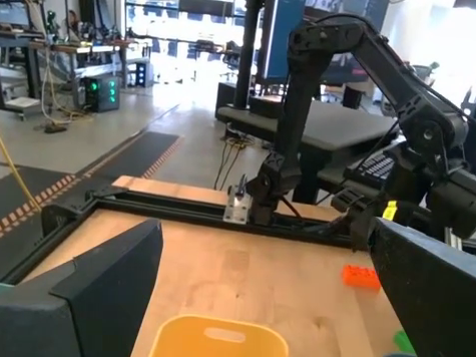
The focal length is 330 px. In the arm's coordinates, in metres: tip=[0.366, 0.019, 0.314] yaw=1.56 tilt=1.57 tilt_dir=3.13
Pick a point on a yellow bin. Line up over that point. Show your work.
Yellow bin: pixel (195, 337)
Going straight down, the gripper lands: below the picture
Offset right in the picture ≈ -0.028 m
Offset up in the picture ≈ 0.198 m
Picture right, in the arm's axes = (cos(yaw), sin(yaw)) = (cos(1.56), sin(1.56)) = (0.011, 1.000)
Picture up, in the arm's axes = (-sin(yaw), cos(yaw)) = (-1.000, 0.011)
Move = offset right × picture right + offset up × picture up = -0.028 × (0.011, 1.000) + 0.198 × (-1.000, 0.011) = (-0.198, -0.026) m
Goal = tip + move = (0.366, 0.019) + (-0.198, -0.026) = (0.168, -0.007) m
Distance to move = √((-0.198)² + (-0.026)²) = 0.200 m
Already lined up (within 0.02 m)? 0.200 ≥ 0.02, so no
